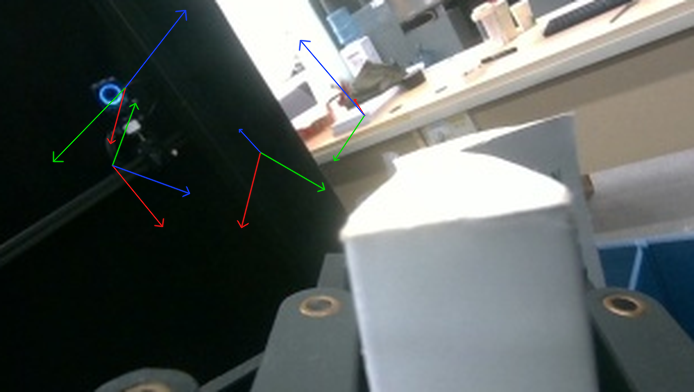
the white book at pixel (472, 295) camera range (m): 0.06
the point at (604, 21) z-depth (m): 1.30
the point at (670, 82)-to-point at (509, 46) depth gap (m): 0.42
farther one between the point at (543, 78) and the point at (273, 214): point at (273, 214)
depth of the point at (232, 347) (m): 1.53
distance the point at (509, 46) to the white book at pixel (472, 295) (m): 1.73
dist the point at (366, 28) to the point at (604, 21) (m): 3.51
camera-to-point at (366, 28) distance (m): 4.60
